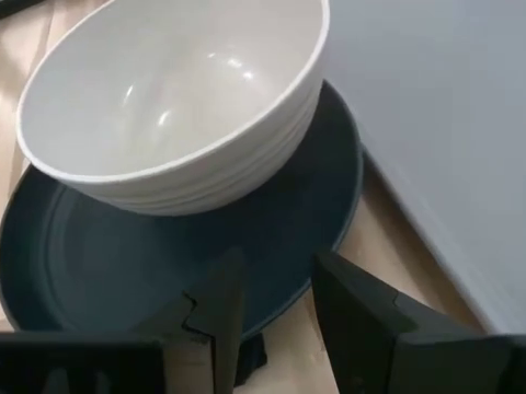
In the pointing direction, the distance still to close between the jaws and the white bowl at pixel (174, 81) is 5 in.
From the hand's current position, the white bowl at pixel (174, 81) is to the left.
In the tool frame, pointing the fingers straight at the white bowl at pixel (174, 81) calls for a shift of 2 in left and 2 in up.
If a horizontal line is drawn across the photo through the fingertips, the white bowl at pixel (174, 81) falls above it.
